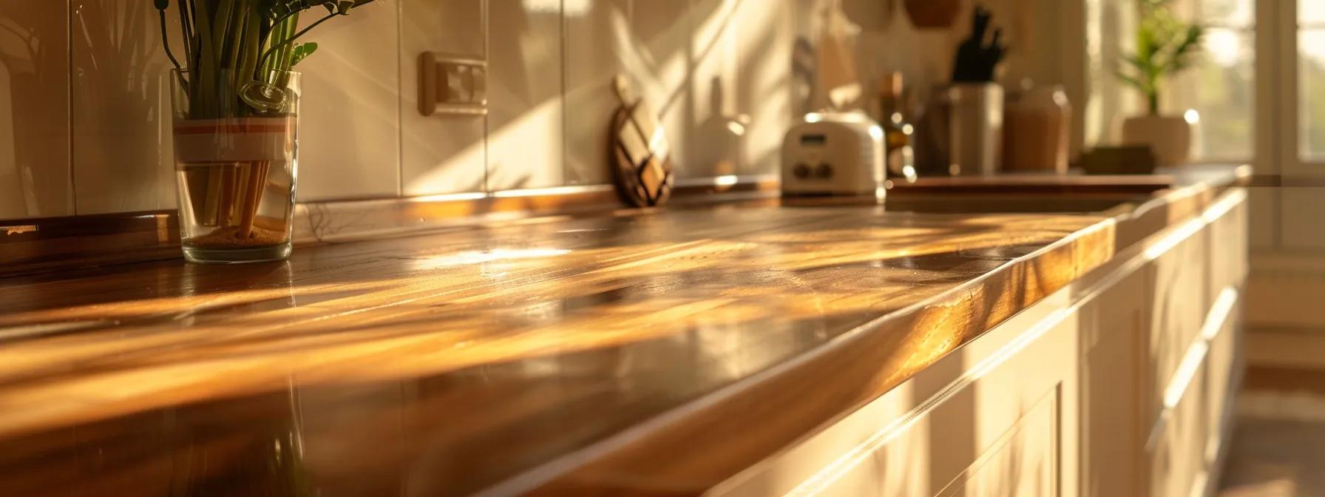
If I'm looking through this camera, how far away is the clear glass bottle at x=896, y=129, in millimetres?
The depth is 4106 millimetres.
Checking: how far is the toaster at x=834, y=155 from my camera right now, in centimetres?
About 345.2 centimetres from the camera.
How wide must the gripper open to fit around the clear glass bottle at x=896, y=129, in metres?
I'd say 0.067 metres.
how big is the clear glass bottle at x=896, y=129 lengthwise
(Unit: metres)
Maybe 0.241 metres.
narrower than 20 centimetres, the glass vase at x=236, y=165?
yep
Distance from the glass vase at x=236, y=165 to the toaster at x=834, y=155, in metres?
Looks like 1.486 metres.
